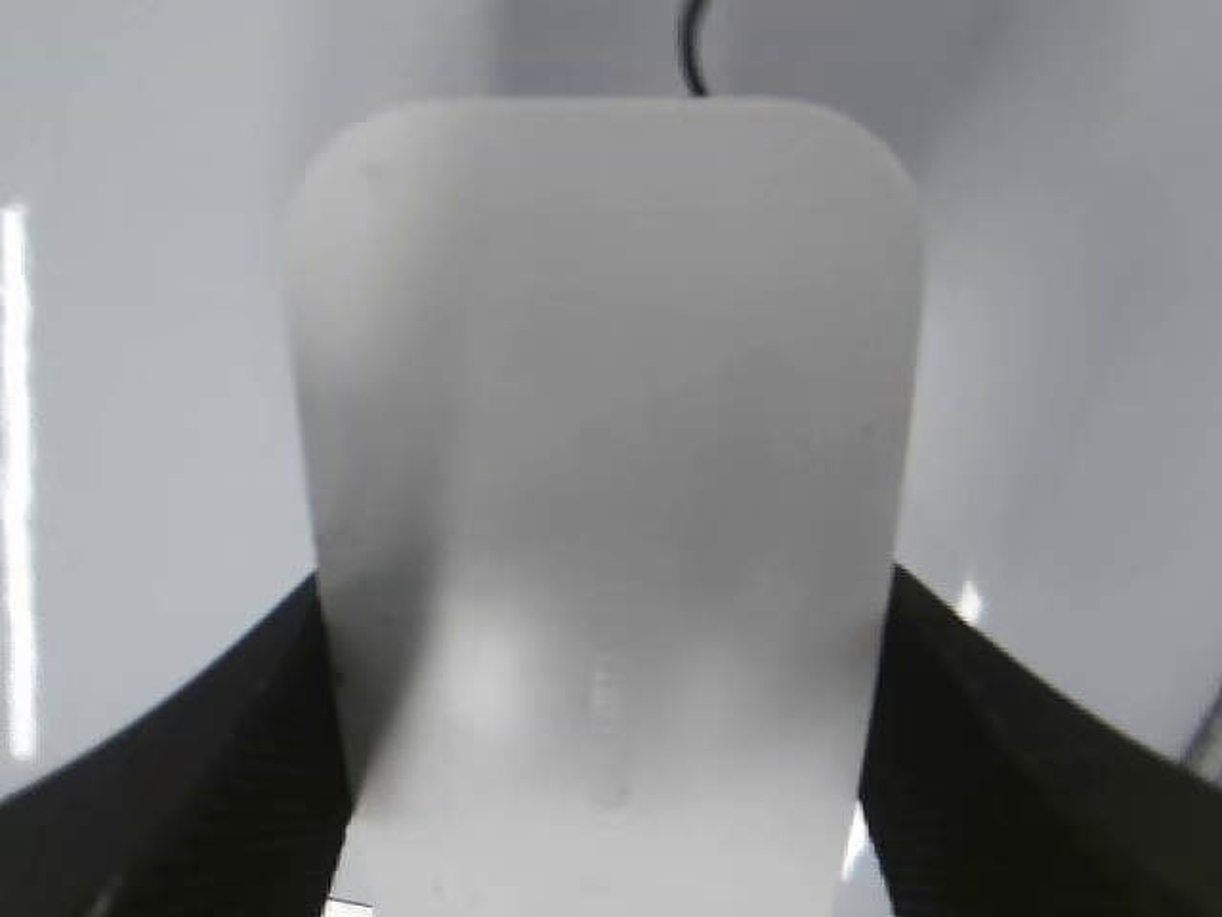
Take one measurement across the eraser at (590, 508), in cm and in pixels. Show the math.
True size ~ 6.1 cm
Edge pixels: (312, 508), (896, 508)
Size in pixels = 896 - 312 = 584 px
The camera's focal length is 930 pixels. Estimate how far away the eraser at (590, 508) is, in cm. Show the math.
Distance from the camera = focal length * true size / size in pixels = 930 * 6.1 / 584 = 9.7 cm
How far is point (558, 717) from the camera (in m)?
0.10
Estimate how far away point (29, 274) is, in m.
0.19
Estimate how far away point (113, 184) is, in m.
0.18
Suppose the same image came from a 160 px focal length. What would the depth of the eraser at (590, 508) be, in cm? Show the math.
Distance from the camera = focal length * true size / size in pixels = 160 * 6.1 / 584 = 1.7 cm
